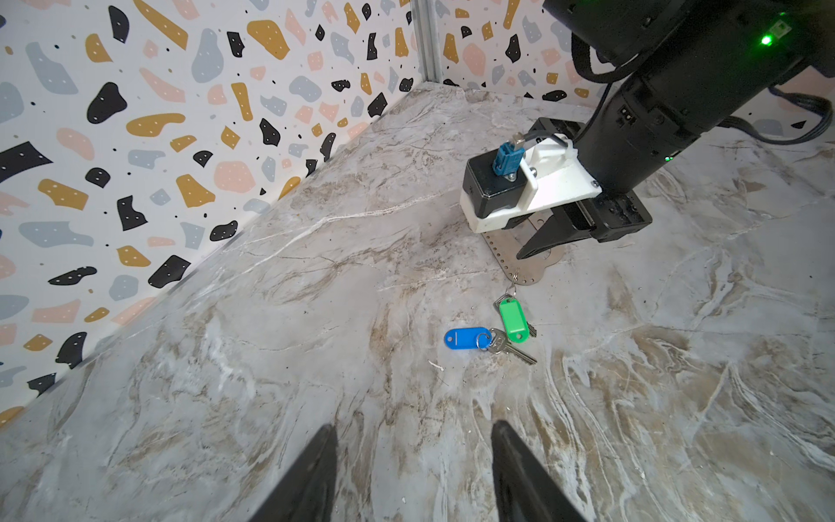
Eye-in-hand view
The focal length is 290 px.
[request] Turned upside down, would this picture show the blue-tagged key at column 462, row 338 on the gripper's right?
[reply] no
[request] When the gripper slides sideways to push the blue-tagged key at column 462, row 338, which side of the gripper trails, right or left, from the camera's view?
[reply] left
